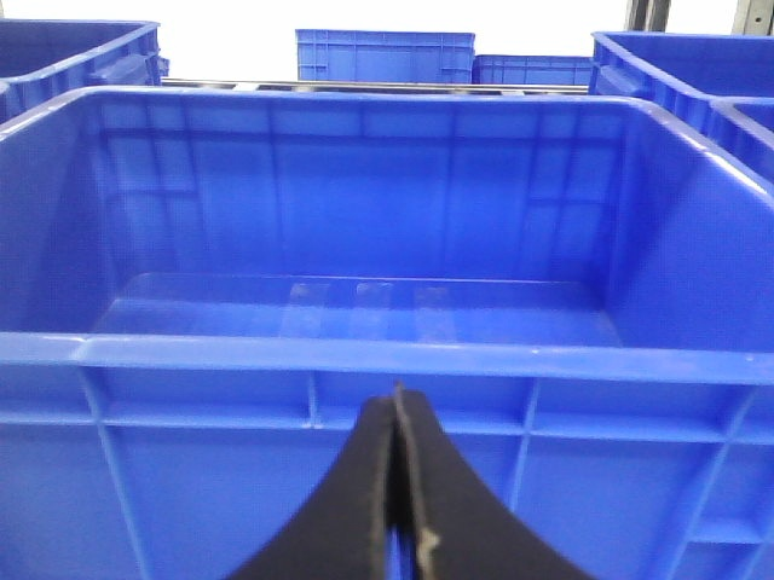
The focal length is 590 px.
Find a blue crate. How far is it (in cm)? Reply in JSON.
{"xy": [331, 54], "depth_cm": 144.0}
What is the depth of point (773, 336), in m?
0.281
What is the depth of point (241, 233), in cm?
49.8
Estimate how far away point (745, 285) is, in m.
0.304
